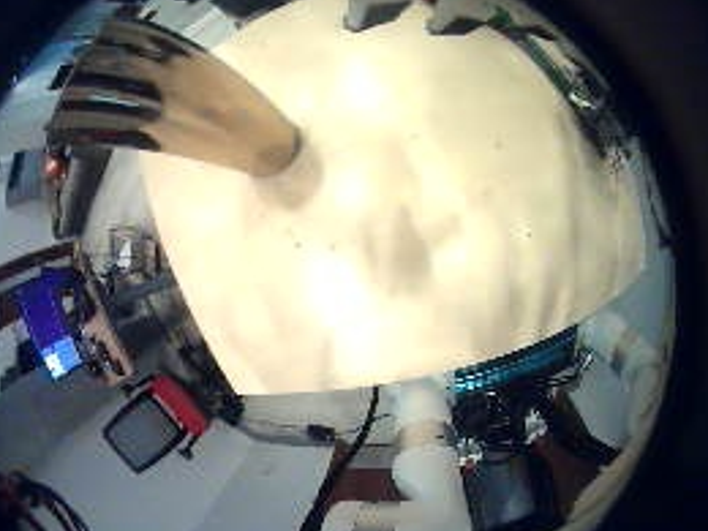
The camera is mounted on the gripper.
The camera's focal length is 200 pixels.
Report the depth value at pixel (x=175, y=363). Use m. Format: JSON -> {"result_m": 1.314}
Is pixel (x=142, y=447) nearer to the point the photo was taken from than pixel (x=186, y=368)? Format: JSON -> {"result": true}
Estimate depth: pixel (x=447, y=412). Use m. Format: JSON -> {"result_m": 0.276}
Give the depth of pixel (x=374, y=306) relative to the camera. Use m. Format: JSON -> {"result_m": 0.307}
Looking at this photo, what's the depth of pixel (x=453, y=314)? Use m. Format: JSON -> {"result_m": 0.295}
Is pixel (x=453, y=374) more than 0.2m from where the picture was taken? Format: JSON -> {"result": true}
